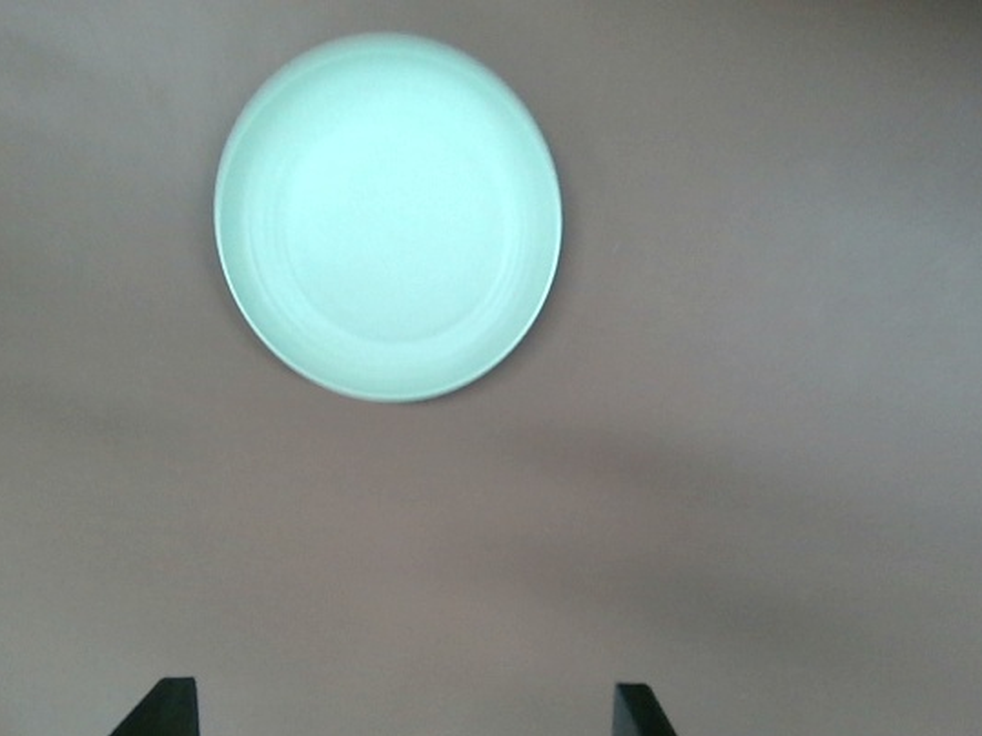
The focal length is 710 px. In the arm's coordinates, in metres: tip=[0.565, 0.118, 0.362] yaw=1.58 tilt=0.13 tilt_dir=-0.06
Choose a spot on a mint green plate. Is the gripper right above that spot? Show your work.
Mint green plate: at (388, 195)
Spot straight below the gripper: (444, 403)
Error right in the image ≈ -0.036 m
Error up in the image ≈ 0.143 m
Image right, in the arm's axes = (cos(yaw), sin(yaw)) = (cos(1.58), sin(1.58)) = (-0.009, 1.000)
Image up, in the arm's axes = (-sin(yaw), cos(yaw)) = (-1.000, -0.009)
Move = error right · image right + error up · image up = -0.036 · (-0.009, 1.000) + 0.143 · (-1.000, -0.009) = (-0.143, -0.037) m
Goal = tip + move = (0.565, 0.118) + (-0.143, -0.037) = (0.422, 0.081) m
Length of the move = √((-0.143)² + (-0.037)²) = 0.148 m
Lined up (within 0.02 m)? 0.148 ≥ 0.02, so no
